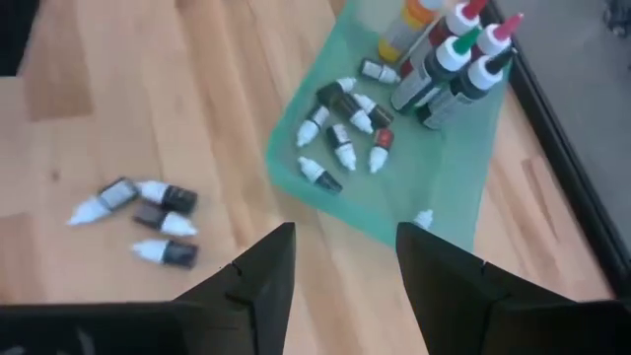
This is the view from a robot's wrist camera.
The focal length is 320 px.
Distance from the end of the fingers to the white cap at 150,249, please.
19.4 cm
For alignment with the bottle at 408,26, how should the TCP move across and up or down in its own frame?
right 8.5 cm, up 8.9 cm
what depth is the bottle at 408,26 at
32.9 cm
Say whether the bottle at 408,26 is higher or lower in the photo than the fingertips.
higher
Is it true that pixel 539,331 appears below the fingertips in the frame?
yes
